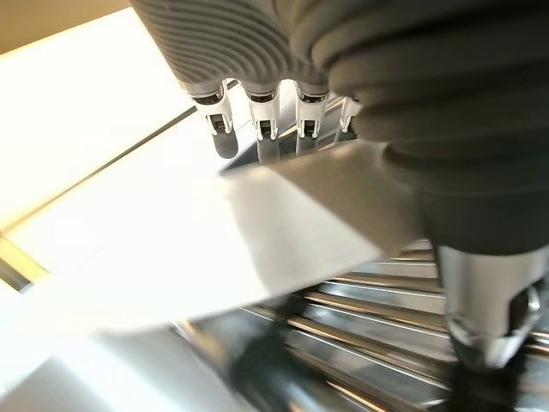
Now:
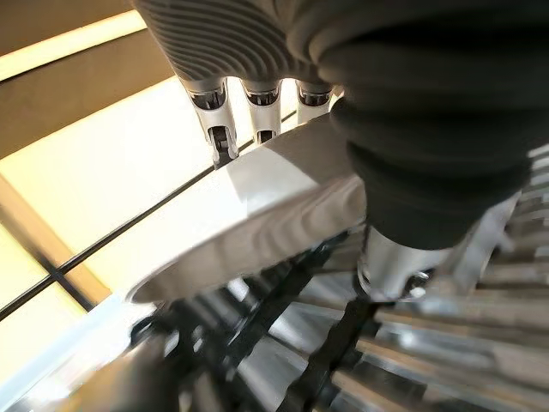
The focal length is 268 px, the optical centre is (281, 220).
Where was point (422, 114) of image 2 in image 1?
on the gripper
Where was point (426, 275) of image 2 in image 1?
on the gripper
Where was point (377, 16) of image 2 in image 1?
on the gripper
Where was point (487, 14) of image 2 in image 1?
on the gripper
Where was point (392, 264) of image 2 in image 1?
on the gripper
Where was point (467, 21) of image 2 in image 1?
on the gripper
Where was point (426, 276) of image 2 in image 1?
on the gripper
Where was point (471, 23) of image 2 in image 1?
on the gripper
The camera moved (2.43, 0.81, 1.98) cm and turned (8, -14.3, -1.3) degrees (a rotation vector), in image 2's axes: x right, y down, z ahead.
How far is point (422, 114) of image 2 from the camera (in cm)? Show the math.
Same point in image 1: it moves with the camera, so can't triangulate
Estimated depth ≈ 5.0 cm
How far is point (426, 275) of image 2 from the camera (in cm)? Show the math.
Same point in image 1: it moves with the camera, so can't triangulate
Estimated depth ≈ 8.8 cm
